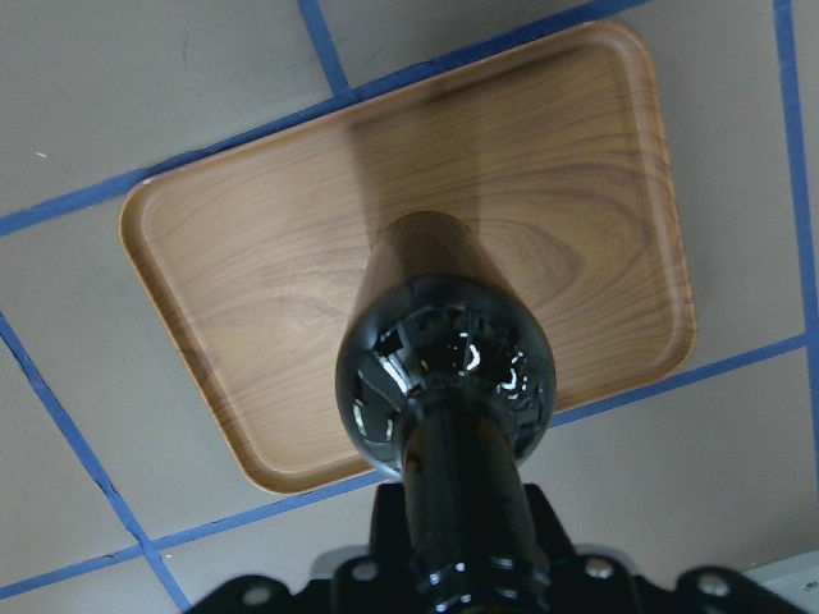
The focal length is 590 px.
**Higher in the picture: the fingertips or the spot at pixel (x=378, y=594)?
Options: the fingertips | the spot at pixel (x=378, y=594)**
the fingertips

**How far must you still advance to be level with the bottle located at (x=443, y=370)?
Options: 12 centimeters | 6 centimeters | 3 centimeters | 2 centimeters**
2 centimeters

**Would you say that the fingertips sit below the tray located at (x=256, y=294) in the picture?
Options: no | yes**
yes

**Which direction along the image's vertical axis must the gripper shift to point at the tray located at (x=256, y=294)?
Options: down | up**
up

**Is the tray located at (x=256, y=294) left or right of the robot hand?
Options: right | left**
left

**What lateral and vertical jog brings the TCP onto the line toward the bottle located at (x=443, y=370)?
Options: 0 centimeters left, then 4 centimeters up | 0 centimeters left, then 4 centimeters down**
0 centimeters left, then 4 centimeters up

